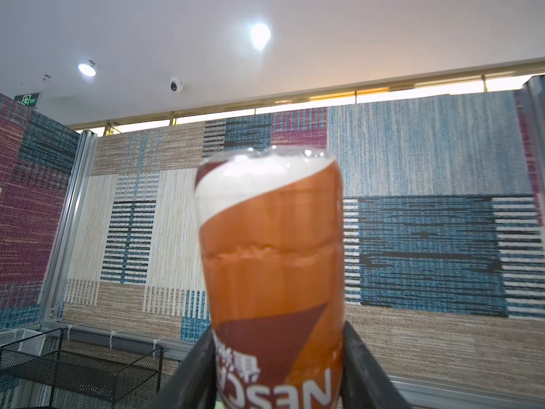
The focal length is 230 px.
**Question:** distance camera point (220, 185)
(a) 7.2 cm
(b) 1.1 cm
(c) 2.1 cm
(d) 3.9 cm
**Answer:** (a) 7.2 cm

**Question:** depth check: point (344, 163) vs point (137, 238), which is farther
(a) point (344, 163)
(b) point (137, 238)
**Answer:** (b) point (137, 238)

**Question:** which is nearer, point (489, 41) or point (214, 266)
(a) point (489, 41)
(b) point (214, 266)
**Answer:** (b) point (214, 266)

**Question:** How far off is point (372, 35) from whoever took this picture?
(a) 303.5 cm
(b) 81.2 cm
(c) 157.0 cm
**Answer:** (c) 157.0 cm

**Question:** What distance separates point (34, 24) from the camera?
(a) 286.5 cm
(b) 945.5 cm
(c) 520.5 cm
(d) 157.7 cm
**Answer:** (d) 157.7 cm

**Question:** Please give distance of point (489, 41) from point (220, 185).
(a) 238.7 cm
(b) 108.7 cm
**Answer:** (a) 238.7 cm

**Question:** For the log: distance between point (214, 266) and point (344, 163)?
(a) 228.8 cm
(b) 488.8 cm
(c) 107.1 cm
(d) 50.1 cm
**Answer:** (d) 50.1 cm

